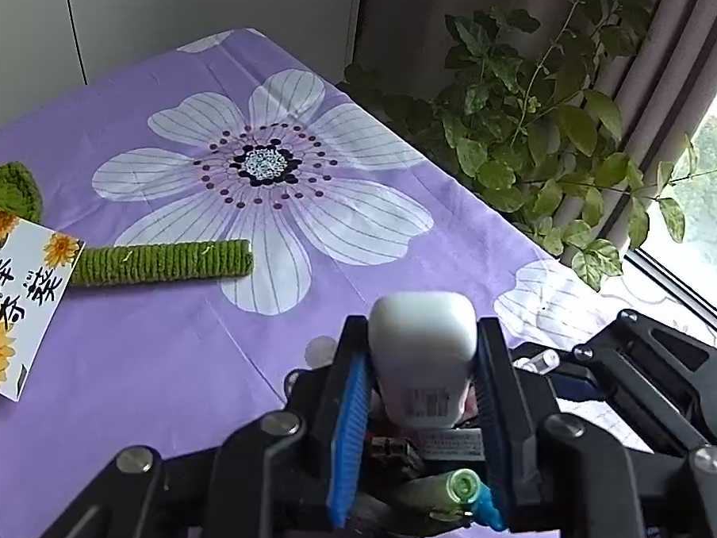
(1) Which side of centre, right or left, is the only one the leafy plant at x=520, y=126 is present in?
Solution: right
(2) Suppose the leafy plant stays put and the card at x=18, y=266 gets nudged toward it. Seen from the camera, does the card at x=18, y=266 slide right or left?
Solution: right
(3) If you pan a magnifier downward starting at the photo's top edge, which of the leafy plant or the card at x=18, y=266 does it pass over first?
Solution: the leafy plant
(4) Which side edge, right or left, would the card at x=18, y=266 leave the frame through if it took the shortest horizontal path out?
Solution: left
